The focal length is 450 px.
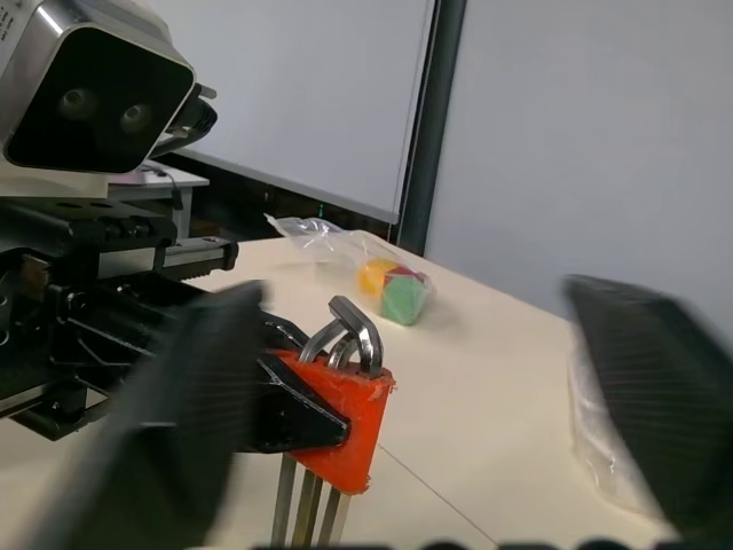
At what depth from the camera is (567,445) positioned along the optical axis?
0.367m

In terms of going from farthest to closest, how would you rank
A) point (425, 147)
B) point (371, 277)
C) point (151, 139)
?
point (425, 147) → point (371, 277) → point (151, 139)

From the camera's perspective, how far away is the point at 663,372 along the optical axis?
7.0 centimetres

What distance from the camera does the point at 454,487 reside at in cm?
30.9

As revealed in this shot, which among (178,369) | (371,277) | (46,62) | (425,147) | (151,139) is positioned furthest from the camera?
(425,147)

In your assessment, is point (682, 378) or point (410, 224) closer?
point (682, 378)

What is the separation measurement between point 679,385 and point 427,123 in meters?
0.942

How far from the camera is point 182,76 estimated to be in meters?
0.122

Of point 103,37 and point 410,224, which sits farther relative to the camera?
point 410,224

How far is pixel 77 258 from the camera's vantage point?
114mm

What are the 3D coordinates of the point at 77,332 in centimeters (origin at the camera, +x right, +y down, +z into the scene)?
(-7.0, 1.5, 11.1)

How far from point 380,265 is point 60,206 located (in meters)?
0.513

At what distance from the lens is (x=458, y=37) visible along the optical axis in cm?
88.3

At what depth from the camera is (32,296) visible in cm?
11.0

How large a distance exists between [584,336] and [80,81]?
0.125 meters

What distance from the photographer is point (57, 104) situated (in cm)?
10.4

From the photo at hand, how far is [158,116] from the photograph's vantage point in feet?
0.417

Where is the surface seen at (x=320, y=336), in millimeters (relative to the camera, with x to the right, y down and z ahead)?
(-11, 18, 126)

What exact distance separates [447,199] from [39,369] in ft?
2.990

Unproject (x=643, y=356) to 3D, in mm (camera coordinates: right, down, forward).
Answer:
(47, 14, 74)

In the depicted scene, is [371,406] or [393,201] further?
[393,201]

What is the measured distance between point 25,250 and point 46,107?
0.035 meters
